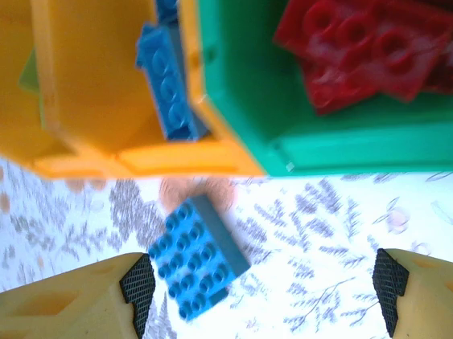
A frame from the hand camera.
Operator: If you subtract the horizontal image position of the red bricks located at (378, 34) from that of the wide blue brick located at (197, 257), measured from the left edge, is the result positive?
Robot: No.
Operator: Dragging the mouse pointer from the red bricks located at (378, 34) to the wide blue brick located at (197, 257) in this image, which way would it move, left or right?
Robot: Left.
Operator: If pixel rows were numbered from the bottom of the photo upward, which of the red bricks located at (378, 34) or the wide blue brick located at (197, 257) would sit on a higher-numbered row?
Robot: The red bricks.
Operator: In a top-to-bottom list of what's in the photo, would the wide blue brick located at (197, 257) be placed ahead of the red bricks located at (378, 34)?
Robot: No.
